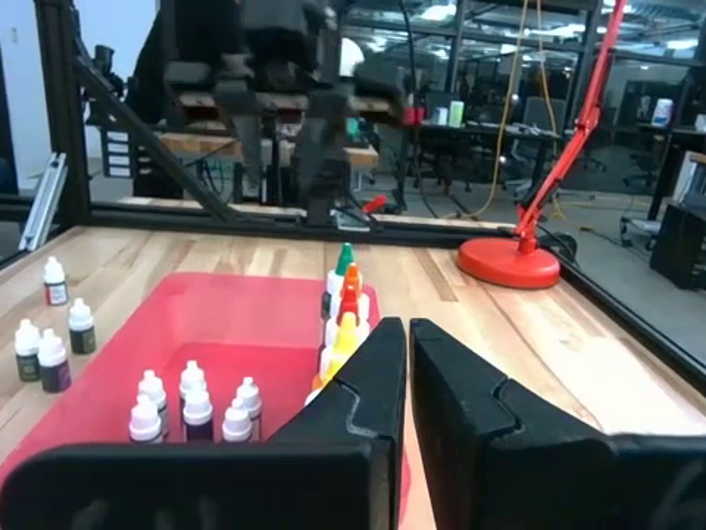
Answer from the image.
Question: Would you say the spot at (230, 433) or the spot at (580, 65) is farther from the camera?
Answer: the spot at (580, 65)

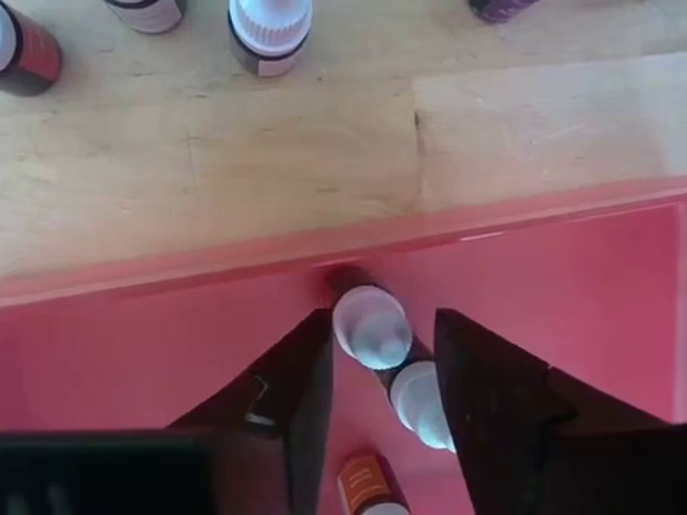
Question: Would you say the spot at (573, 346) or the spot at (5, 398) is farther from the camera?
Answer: the spot at (573, 346)

